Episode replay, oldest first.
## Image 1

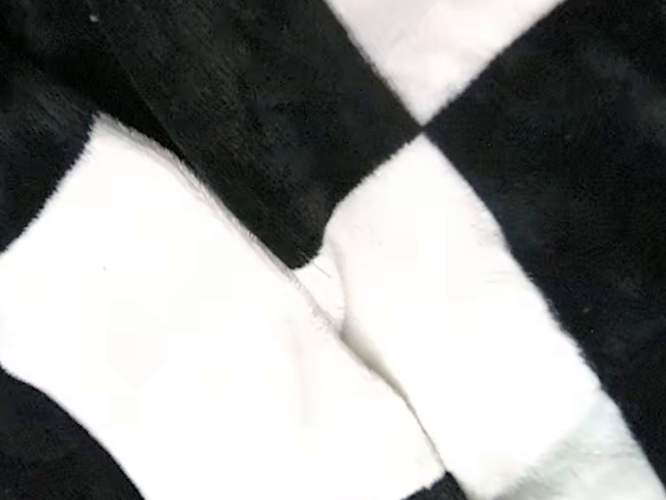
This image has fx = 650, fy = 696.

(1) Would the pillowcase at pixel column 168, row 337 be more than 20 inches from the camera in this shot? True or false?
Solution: false
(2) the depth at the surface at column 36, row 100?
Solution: 6.8 inches
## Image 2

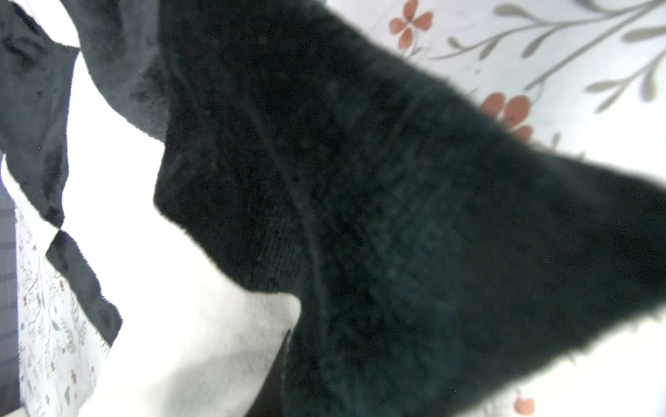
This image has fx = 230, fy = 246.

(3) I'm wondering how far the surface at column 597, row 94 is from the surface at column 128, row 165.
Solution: 8.3 inches
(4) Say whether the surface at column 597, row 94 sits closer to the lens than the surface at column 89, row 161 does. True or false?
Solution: true
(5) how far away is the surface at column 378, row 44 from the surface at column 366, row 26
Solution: 0.4 inches
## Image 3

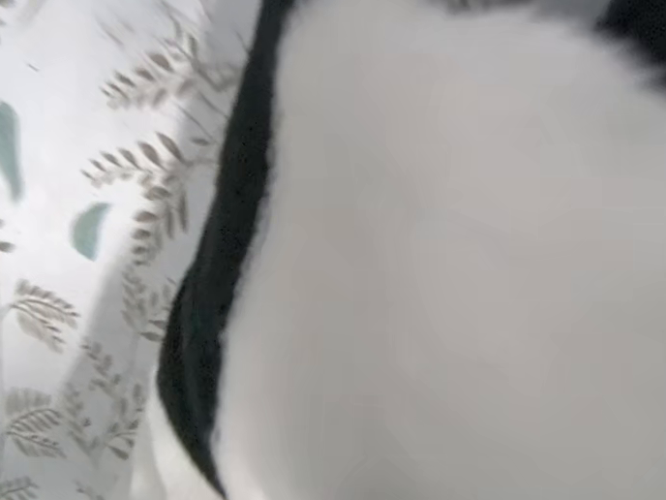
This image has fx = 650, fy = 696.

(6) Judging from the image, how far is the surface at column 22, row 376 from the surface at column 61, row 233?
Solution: 2.7 inches
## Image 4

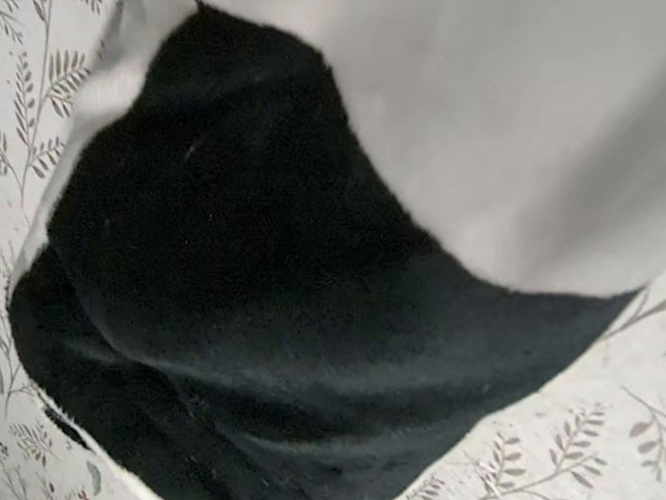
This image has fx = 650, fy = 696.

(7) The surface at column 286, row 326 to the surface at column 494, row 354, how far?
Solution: 1.9 inches
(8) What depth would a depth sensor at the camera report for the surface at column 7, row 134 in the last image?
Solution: 14.0 inches
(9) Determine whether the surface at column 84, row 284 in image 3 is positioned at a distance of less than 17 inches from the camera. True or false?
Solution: true
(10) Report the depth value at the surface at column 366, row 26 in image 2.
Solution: 3.9 inches
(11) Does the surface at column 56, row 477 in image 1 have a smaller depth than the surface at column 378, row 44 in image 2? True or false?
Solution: false
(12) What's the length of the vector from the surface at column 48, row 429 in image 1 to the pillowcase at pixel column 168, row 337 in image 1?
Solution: 2.8 inches
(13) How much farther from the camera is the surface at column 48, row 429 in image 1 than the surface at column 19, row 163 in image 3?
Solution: 1.5 inches
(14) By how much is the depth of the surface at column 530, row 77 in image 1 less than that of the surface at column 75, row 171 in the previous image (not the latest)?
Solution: 1.1 inches
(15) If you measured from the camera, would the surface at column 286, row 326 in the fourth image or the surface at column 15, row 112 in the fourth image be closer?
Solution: the surface at column 286, row 326 in the fourth image
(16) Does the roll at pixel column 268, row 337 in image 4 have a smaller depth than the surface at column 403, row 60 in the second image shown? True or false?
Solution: false
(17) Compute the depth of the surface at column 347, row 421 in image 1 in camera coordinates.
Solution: 8.7 inches
